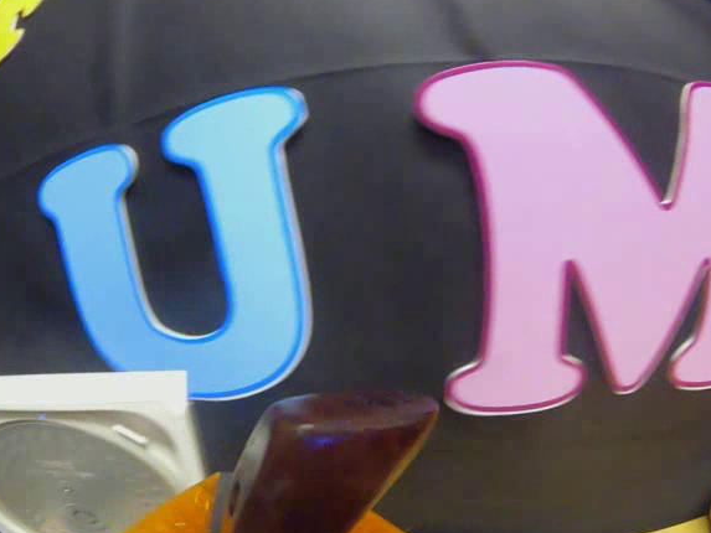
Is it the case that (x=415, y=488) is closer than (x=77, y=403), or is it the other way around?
(x=77, y=403)

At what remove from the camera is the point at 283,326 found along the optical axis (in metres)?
0.32

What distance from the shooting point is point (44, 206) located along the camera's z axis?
1.164ft

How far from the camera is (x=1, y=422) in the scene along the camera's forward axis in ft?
0.55

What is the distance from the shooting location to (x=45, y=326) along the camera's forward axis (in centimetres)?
39.1

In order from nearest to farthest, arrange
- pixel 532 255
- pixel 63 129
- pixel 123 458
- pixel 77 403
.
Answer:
1. pixel 77 403
2. pixel 123 458
3. pixel 532 255
4. pixel 63 129

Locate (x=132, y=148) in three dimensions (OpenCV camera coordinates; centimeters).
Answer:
(-20.1, -13.4, 32.1)

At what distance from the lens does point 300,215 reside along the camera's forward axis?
0.990ft

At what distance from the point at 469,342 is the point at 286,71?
273 mm

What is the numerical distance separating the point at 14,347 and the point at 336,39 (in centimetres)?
61.1

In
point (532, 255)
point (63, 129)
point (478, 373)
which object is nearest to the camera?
point (532, 255)

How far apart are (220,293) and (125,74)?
27.1cm

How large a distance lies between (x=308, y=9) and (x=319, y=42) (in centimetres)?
4.0

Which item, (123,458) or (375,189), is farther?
(375,189)

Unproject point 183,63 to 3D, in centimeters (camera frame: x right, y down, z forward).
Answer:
(-13.7, -21.2, 29.3)

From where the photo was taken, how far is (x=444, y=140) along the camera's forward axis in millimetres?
269

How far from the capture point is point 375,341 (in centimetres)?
31.3

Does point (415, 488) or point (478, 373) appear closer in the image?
point (478, 373)

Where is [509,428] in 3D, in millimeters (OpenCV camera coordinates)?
(144, 151, 307)

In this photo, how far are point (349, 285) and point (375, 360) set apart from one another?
7.2 cm

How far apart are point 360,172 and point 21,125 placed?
44.3 centimetres

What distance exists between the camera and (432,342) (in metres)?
0.30

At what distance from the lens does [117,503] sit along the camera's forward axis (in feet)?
0.67
